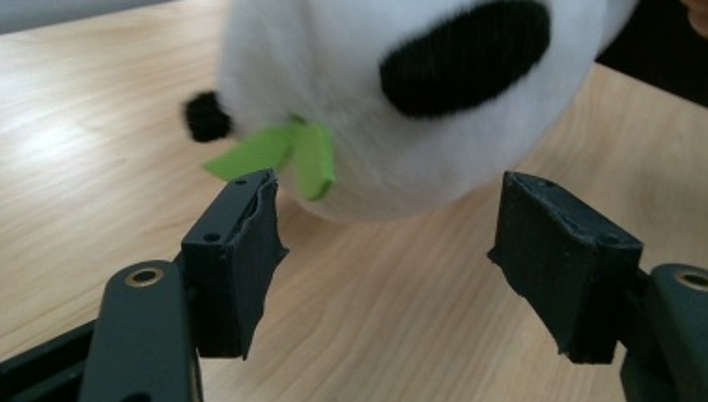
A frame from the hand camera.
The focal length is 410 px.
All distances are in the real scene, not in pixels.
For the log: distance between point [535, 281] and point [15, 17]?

about 1746 mm

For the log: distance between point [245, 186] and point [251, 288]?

about 24 mm

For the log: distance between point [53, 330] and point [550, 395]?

about 218 mm

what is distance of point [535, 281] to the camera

about 88 mm

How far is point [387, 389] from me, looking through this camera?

about 175 mm

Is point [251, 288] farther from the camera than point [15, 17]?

nope

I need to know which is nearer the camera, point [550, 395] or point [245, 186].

point [245, 186]

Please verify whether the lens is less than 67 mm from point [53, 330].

nope

